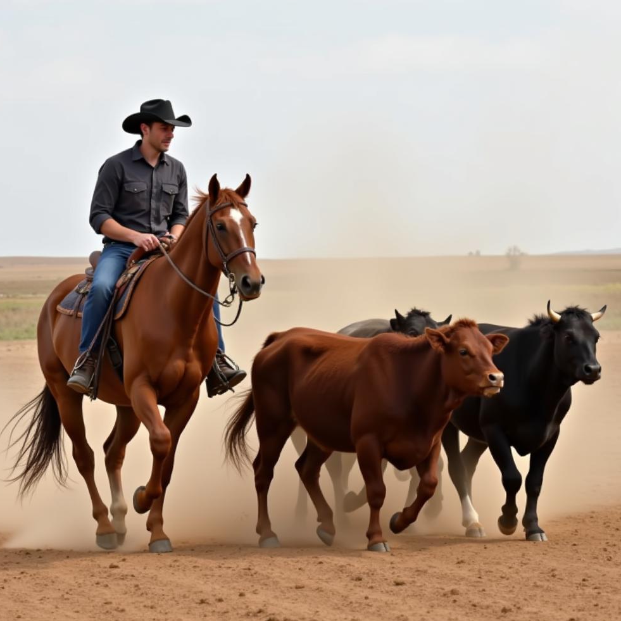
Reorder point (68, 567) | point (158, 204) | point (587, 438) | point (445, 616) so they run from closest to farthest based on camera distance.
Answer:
1. point (445, 616)
2. point (68, 567)
3. point (158, 204)
4. point (587, 438)

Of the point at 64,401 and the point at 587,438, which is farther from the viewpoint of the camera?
the point at 587,438

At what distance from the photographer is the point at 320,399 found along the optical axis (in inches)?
744

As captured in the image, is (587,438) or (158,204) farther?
(587,438)

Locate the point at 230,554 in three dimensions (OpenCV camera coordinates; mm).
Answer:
(-558, 1710, 18138)

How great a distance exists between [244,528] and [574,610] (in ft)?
23.8

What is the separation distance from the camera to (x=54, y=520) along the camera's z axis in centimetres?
2248

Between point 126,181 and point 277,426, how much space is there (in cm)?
222

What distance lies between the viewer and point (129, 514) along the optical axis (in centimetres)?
2257

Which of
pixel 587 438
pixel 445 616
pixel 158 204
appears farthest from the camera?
pixel 587 438

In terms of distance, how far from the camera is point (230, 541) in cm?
2032

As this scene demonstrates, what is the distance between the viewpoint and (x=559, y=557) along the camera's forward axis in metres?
17.7

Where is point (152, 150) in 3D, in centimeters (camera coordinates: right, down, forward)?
(-123, -124, 2014)

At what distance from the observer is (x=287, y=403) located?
1976cm

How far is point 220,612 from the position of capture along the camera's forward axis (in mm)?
14302

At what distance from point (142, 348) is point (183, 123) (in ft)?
7.72

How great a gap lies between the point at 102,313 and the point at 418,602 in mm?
5185

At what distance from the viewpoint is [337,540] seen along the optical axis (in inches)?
777

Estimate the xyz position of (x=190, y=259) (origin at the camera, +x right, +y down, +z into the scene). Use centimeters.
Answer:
(-85, -36, 1847)

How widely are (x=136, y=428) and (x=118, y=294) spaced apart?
2289 mm

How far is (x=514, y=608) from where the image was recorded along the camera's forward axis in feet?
47.2

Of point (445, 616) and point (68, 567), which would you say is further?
point (68, 567)

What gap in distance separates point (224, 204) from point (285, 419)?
98.6 inches
